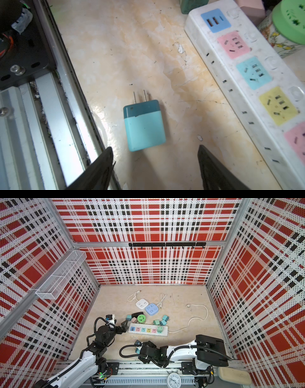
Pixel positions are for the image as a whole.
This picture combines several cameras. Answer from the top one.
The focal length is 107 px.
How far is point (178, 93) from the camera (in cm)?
15.1
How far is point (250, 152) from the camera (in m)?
0.134
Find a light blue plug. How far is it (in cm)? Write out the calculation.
Position in the image: (143, 125)
Edges: (124, 123), (162, 116)
Size in the image = √((162 − 124)² + (123 − 116)²) = 39 px
True size ≈ 4.2 cm
Depth = focal length × true size ÷ size in the image = 107 × 4.2 ÷ 39 = 11.5 cm
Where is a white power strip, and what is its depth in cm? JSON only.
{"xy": [247, 69], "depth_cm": 13.2}
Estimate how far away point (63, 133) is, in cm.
13.0
